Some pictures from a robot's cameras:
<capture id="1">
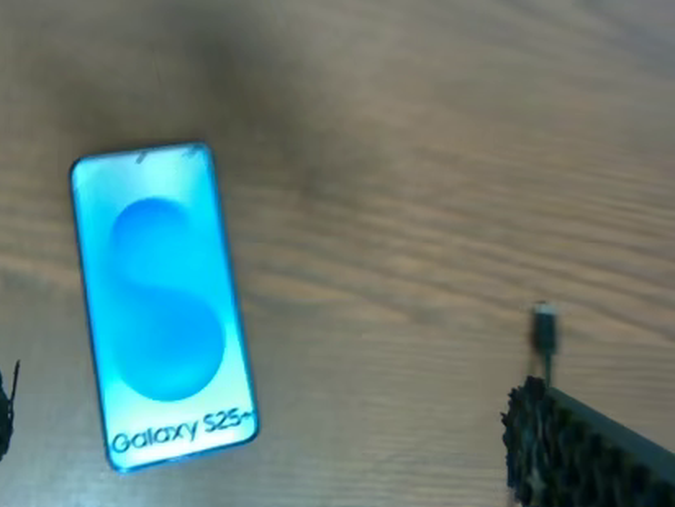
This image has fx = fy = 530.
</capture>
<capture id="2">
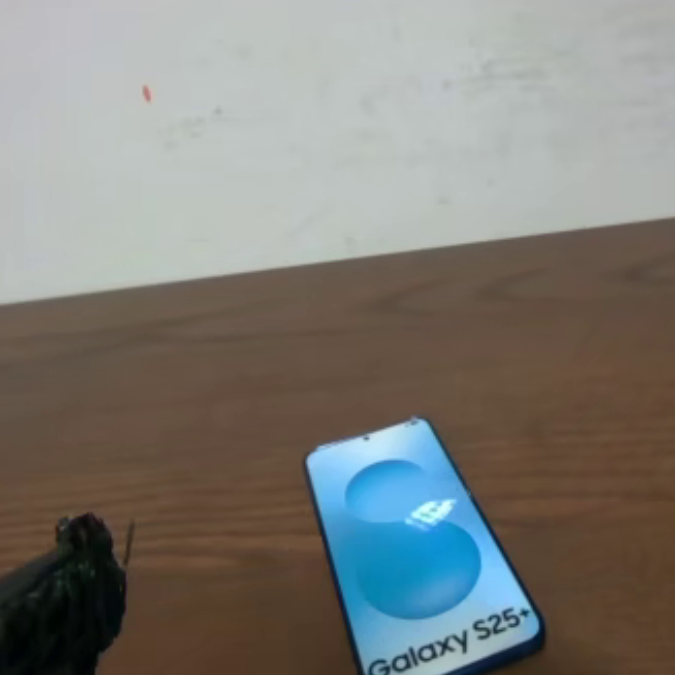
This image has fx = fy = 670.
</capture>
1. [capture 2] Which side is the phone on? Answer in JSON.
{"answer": "right"}
